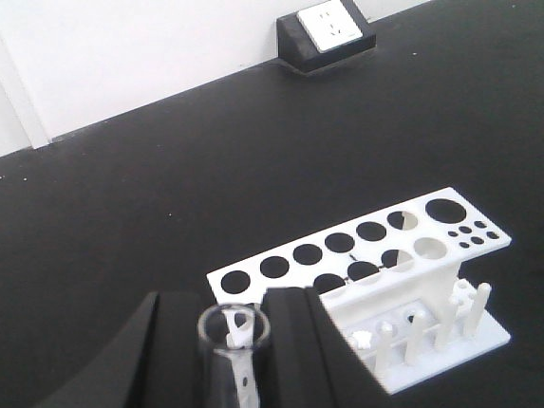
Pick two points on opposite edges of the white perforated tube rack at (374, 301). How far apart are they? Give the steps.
True span ≈ 14.0 cm
Opposite edges: (345, 222), (406, 387)
Apparent span = √((406 - 345)² + (387 - 222)²) = 176 px
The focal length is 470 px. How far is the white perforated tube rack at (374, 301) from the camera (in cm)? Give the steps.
Distance from the camera = focal length × true span / apparent span = 470 × 14.0 / 176 = 37.4 cm
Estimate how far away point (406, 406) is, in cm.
36.4
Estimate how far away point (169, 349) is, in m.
0.09
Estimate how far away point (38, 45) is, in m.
0.65
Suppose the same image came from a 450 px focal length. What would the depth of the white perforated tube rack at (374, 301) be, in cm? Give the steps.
Distance from the camera = focal length × true span / apparent span = 450 × 14.0 / 176 = 35.8 cm
